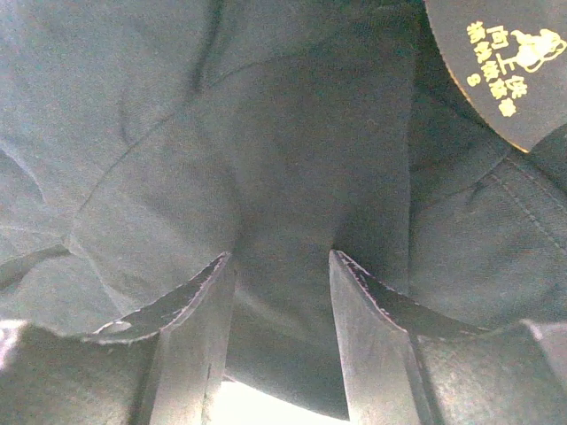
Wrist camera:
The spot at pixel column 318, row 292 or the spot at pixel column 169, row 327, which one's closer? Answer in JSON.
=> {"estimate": "spot at pixel column 169, row 327"}
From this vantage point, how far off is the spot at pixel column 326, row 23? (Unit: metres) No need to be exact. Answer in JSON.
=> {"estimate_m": 0.10}
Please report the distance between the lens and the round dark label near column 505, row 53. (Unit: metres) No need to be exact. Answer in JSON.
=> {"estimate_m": 0.09}
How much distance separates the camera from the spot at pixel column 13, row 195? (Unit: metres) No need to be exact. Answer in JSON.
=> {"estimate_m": 0.19}
